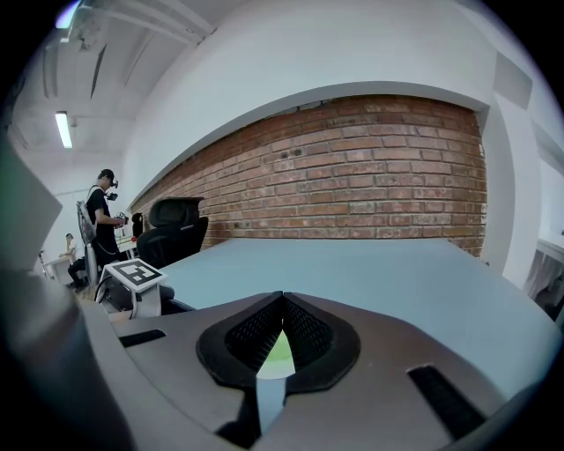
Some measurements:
Could you estimate how far pixel (301, 198) is from the camera? Measure in centimeters. A rough figure will do. Answer in JSON.
Answer: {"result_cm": 63}
Between pixel (280, 154) and pixel (351, 140), which is at greater depth? Answer in JSON.
Answer: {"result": "pixel (280, 154)"}
Please verify whether the lens is less than 80 cm from pixel (365, 160). Answer in JSON.
Answer: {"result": true}
Pixel (356, 121) is how far from the camera? Measure in centimeters. A rough figure will do. Answer in JSON.
Answer: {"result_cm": 46}
What is the distance between the camera and pixel (292, 323)? Measure in centimeters. A rough figure will do. Answer in JSON.
Answer: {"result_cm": 9}
Find the distance between pixel (161, 182) and the camera. Measure in centimeters. A rough figure will do. Answer in JSON.
Answer: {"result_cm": 121}
